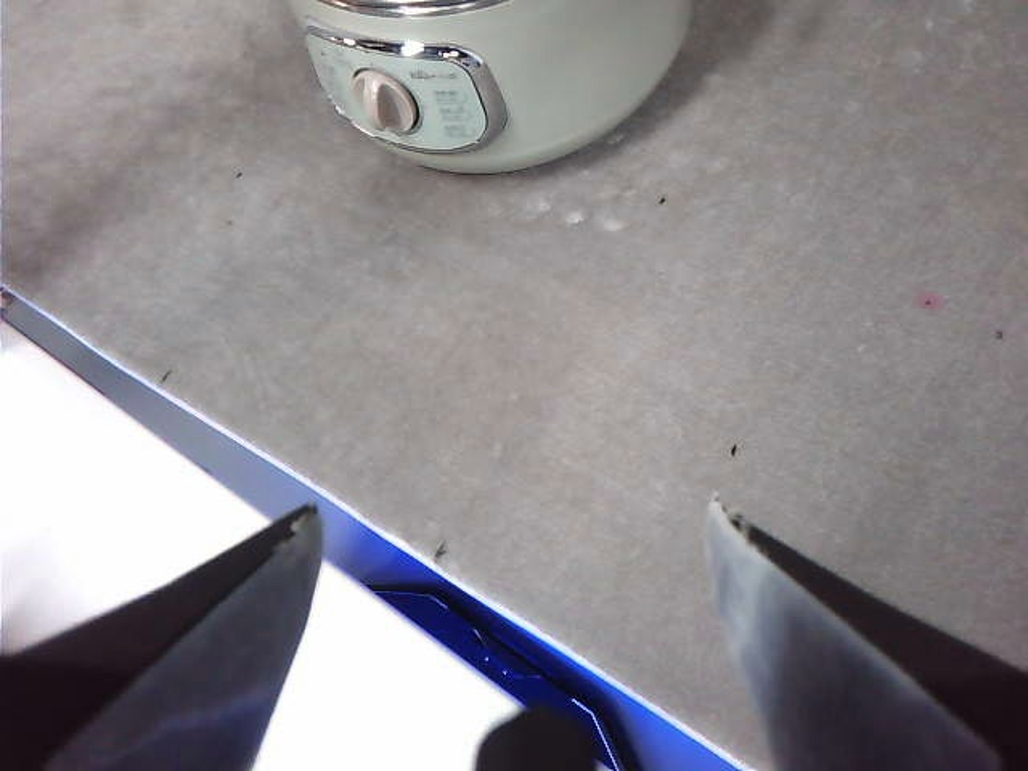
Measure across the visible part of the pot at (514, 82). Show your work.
Real size: about 20.0 cm
Edge pixels: (322, 87), (654, 87)
Size in pixels = 654 - 322 = 332 px
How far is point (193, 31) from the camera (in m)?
0.582
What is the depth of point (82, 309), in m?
0.484
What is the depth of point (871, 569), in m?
0.337
